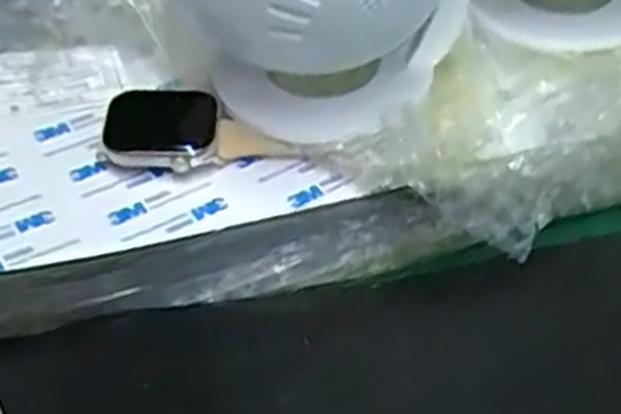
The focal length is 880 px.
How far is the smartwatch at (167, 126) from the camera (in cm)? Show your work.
Opposite edges: (102, 131), (217, 131)
True size ≈ 4.3 cm
Size in pixels = 217 − 102 = 115 px
Distance from the camera = focal length × true size / size in pixels = 880 × 4.3 / 115 = 32.9 cm
